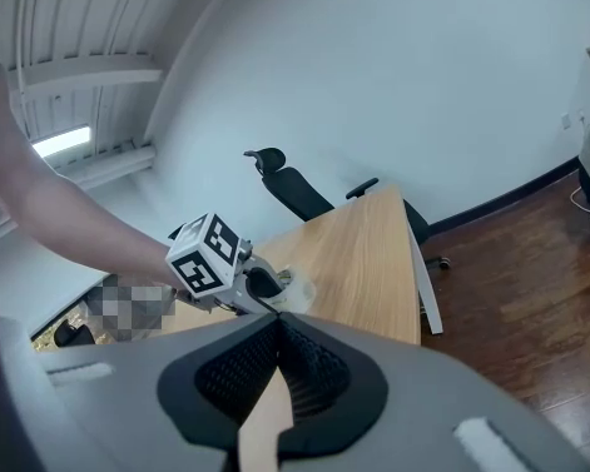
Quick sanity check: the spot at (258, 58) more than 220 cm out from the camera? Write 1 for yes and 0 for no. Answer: 0
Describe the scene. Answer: A gripper with grey jaws and black textured pads is in the foreground, near a light wood table in a room with pale walls and a dark wood floor. An arm reaches in from the left toward another gripper that carries a cube with black and white markers, close to a clear, crumpled-looking item on the table. A black office chair stands behind the table.
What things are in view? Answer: Table, office chair, arm, grippers, marker cube, ceiling light
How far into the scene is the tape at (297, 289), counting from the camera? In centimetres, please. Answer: 30.6 cm
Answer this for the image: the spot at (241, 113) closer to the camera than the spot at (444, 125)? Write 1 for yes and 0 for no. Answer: 0
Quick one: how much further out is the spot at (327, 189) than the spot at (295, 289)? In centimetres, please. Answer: 114.9 cm
